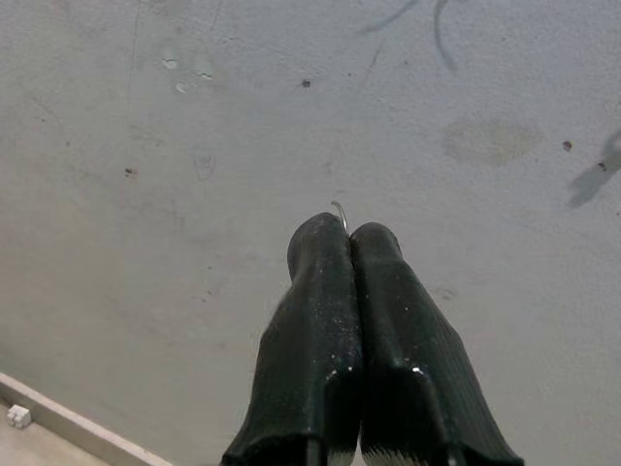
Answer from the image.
Prompt: distance camera pixel (97,100)
No need to be exact.
Response: 0.46 metres

Prompt: Give me the range from the camera to pixel (500,29). No need to be exact.
Response: 0.33 metres

Prompt: I need to know: is pixel (49,160) nearer the camera than pixel (594,290) is? Answer yes or no.
Response: no

Prompt: Between pixel (396,186) and pixel (500,29), what's the distance? No need to be exact.
Response: 0.16 metres

Prompt: distance from camera to pixel (504,330)? No need to be exact.
Response: 0.43 metres

